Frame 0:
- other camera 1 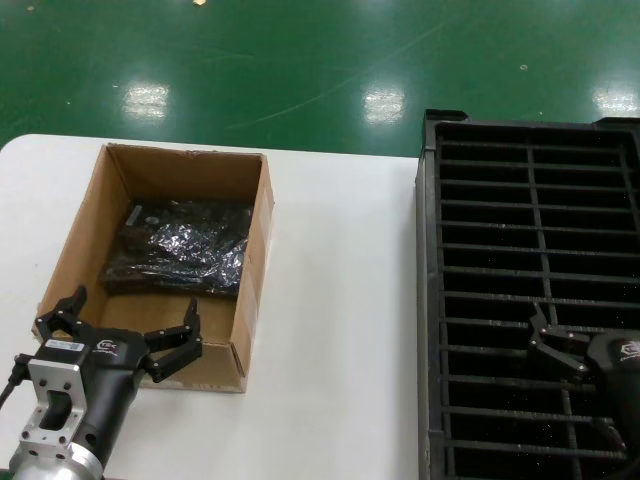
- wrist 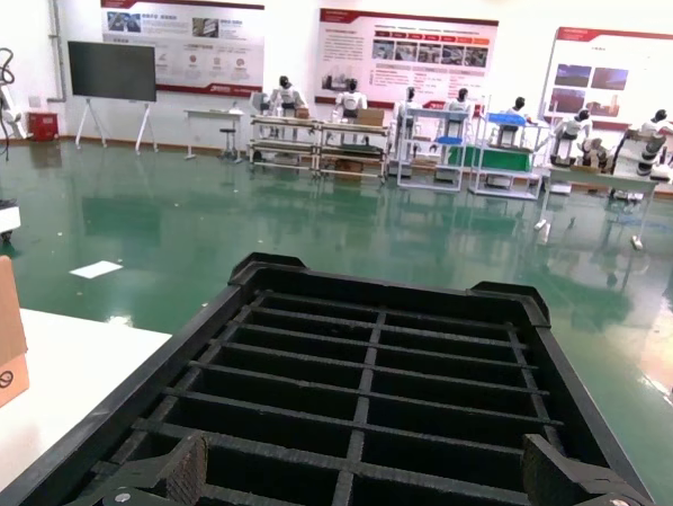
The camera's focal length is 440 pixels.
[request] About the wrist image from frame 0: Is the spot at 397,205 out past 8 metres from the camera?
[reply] no
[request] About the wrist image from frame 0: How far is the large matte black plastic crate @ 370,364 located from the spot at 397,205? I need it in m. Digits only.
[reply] 4.56
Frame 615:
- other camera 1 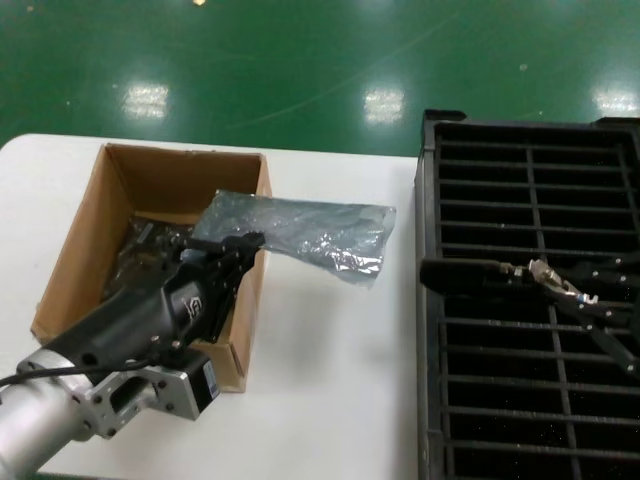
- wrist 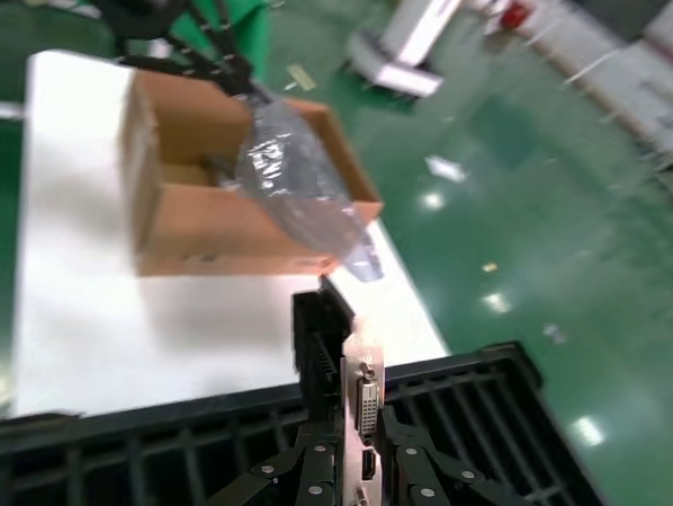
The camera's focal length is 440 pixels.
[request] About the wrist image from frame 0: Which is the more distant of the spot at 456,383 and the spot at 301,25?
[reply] spot at 301,25
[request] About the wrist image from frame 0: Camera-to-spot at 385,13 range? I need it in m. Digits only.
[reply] 5.78
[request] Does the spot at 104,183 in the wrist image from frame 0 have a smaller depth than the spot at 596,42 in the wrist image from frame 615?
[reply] yes
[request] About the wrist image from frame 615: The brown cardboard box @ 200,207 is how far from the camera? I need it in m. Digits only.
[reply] 0.51
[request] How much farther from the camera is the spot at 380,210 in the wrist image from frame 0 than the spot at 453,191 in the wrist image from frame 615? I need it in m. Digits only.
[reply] 1.84
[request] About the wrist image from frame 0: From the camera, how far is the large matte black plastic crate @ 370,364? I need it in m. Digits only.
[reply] 0.39
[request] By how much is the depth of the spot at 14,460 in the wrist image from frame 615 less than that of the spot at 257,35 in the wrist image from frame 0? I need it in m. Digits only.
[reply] 5.67
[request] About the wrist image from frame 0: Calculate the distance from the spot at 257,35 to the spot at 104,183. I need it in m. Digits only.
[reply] 2.88
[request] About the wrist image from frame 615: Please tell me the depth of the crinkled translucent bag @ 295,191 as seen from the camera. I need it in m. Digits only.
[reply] 0.34
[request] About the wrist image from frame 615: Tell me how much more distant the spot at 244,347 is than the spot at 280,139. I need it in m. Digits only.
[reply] 0.22
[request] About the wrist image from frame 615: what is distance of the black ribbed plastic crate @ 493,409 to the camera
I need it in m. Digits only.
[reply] 0.53
